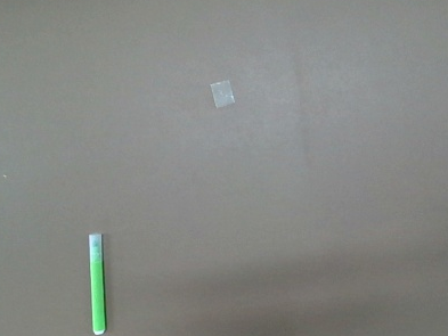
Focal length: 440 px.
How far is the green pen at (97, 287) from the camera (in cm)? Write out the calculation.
Real span ≈ 13.2 cm
Edges: (95, 233), (99, 334)
Span in the image = √((99 − 95)² + (334 − 233)²) = 101 px
Depth = focal length × real span / span in the image = 440 × 13.2 / 101 = 57.5 cm
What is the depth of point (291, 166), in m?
0.549
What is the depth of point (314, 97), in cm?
54.0
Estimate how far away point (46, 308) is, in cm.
58.1
